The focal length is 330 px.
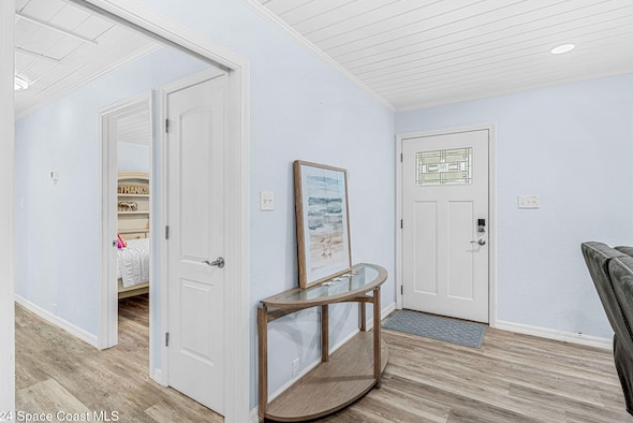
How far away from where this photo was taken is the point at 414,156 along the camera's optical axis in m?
3.75

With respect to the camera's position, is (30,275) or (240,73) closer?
(240,73)

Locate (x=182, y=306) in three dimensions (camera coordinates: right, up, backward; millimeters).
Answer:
(-894, -635, -2205)

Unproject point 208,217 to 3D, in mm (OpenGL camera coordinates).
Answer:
(-668, -36, -2034)

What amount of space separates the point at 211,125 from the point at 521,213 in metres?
2.94

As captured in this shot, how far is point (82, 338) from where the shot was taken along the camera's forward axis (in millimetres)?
2979

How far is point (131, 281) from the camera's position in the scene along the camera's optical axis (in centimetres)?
389

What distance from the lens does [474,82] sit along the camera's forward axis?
3.06m

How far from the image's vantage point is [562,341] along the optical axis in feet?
9.81

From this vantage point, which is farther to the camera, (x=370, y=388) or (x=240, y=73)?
(x=370, y=388)

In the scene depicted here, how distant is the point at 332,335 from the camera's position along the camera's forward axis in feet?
8.83

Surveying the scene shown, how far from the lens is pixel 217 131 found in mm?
2000

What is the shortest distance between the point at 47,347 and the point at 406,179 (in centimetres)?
381

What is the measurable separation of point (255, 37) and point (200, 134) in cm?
68

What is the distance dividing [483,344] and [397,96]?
254 cm

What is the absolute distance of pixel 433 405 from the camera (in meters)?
2.05

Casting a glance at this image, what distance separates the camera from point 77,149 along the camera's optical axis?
3.04m

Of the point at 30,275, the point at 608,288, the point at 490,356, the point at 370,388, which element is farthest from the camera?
the point at 30,275

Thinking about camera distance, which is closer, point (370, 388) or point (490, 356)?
point (370, 388)

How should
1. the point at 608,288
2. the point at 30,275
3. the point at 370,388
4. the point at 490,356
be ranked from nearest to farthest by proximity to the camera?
the point at 608,288 < the point at 370,388 < the point at 490,356 < the point at 30,275

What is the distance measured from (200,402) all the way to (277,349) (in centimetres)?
59

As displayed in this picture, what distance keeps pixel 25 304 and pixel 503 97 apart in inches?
226

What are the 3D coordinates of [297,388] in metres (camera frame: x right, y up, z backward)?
(-0.12, -1.14, -2.14)
